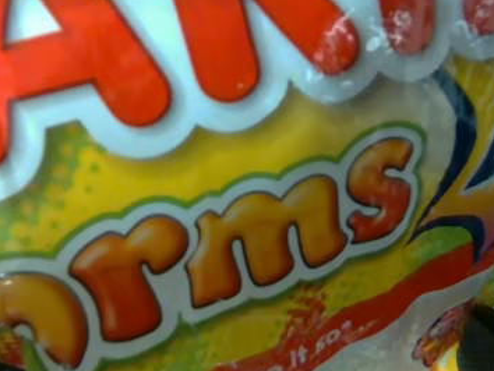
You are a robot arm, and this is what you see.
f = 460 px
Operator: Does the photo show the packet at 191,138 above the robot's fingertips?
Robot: yes
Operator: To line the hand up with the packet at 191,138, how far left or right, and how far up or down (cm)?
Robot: left by 0.4 and up by 5.5
